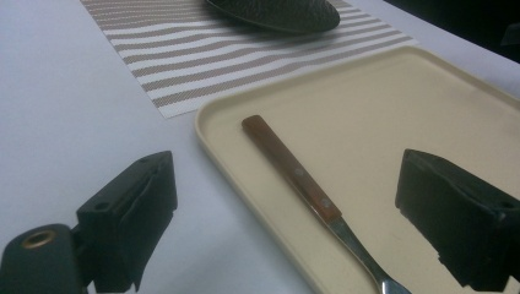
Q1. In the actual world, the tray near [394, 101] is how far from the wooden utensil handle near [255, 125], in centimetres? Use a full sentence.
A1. In the real scene, the tray near [394, 101] and the wooden utensil handle near [255, 125] are separated by 17.7 centimetres, point to point.

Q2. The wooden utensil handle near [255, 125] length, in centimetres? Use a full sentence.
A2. The object referred to as the wooden utensil handle near [255, 125] is roughly 9.7 centimetres long.

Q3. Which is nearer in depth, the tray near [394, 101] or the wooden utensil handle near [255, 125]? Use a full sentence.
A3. Looking at the tray near [394, 101] and the wooden utensil handle near [255, 125], the camera sits closer to the wooden utensil handle.

